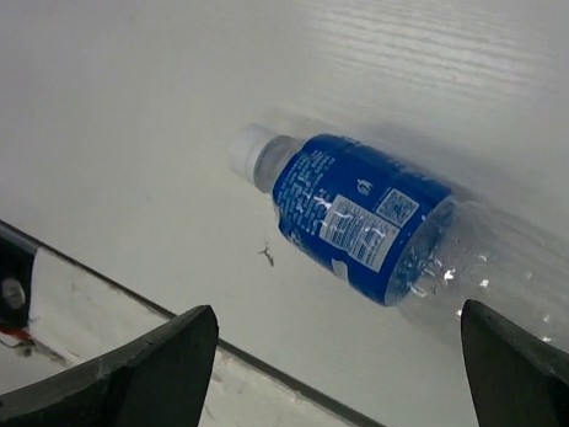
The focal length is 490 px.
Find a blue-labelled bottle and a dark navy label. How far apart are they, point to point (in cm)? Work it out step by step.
Blue-labelled bottle: pixel (386, 227), depth ≈ 20.0 cm
Dark navy label: pixel (350, 203), depth ≈ 20.6 cm
Offset in the image plane ≈ 1.8 cm
Depth offset = 20.6 − 20.0 = 0.6 cm
Straight-line distance = √(offset in the image plane² + depth offset²) = √(1.8² + 0.6²) = 1.9 cm
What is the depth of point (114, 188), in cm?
35.1
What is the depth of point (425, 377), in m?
0.272
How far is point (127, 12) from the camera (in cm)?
31.5
